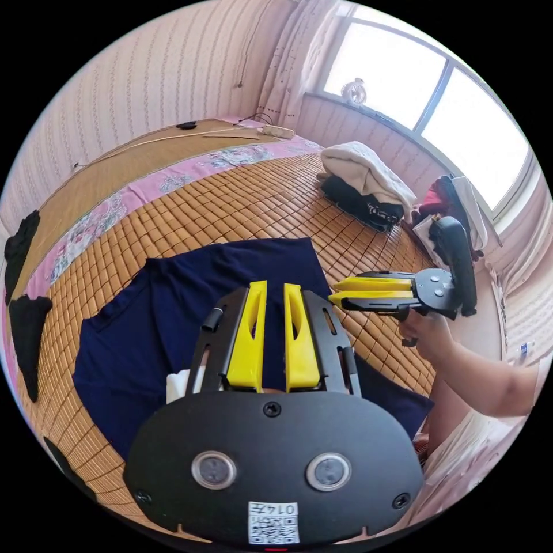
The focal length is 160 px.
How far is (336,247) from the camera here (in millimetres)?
422

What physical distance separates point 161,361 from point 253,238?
1.062 ft

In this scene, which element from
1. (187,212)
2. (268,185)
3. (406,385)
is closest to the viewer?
(406,385)

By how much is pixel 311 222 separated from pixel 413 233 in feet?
1.687

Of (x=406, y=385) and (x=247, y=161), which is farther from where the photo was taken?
(x=247, y=161)

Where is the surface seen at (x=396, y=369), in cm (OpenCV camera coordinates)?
(27.3, 20.2, 28.4)

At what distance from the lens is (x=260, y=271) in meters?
0.337

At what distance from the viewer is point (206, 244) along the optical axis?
1.133ft

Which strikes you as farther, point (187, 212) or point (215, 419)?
point (187, 212)

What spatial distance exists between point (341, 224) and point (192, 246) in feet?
1.434

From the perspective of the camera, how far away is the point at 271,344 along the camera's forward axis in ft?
0.891

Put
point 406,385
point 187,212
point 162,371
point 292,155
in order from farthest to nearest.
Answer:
point 292,155, point 187,212, point 406,385, point 162,371

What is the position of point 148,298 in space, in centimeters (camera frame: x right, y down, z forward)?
(-25.6, 3.2, 25.8)

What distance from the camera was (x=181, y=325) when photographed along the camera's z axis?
254 mm

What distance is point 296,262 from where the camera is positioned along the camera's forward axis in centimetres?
36.5

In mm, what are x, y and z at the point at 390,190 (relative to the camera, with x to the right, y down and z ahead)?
(335, -275, 369)

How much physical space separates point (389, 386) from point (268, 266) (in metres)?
0.382

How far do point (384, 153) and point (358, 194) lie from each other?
4.672ft

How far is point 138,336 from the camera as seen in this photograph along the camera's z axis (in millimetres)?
222

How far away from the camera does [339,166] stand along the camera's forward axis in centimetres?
42.4

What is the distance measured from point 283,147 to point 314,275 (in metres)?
0.903

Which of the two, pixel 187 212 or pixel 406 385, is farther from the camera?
pixel 187 212

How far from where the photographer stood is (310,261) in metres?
0.376
